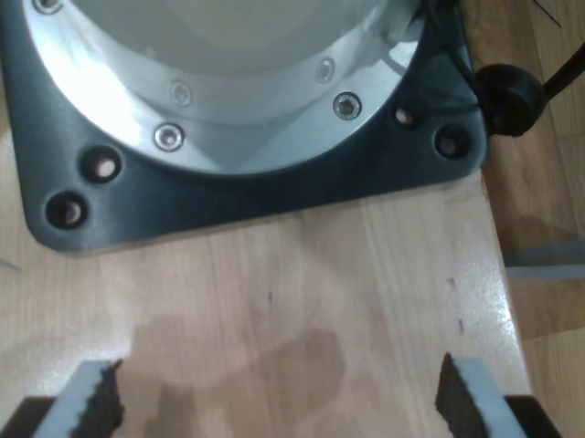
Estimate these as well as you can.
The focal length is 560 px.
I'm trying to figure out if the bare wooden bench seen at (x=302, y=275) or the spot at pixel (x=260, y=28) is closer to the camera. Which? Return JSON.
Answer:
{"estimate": "spot at pixel (x=260, y=28)"}
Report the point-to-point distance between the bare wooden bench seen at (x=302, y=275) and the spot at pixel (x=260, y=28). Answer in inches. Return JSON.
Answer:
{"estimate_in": 4.3}
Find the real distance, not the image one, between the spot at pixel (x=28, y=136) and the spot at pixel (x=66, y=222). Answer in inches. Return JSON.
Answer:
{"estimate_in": 1.1}
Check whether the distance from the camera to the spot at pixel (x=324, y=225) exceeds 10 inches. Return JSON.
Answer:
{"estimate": false}
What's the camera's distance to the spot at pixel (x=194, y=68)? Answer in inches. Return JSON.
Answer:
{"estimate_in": 3.9}
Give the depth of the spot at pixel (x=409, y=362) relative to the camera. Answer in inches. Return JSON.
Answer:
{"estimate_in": 7.2}
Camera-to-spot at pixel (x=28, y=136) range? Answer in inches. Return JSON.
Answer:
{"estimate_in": 6.8}
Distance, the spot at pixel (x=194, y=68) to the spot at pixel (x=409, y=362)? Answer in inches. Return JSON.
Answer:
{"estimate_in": 4.9}
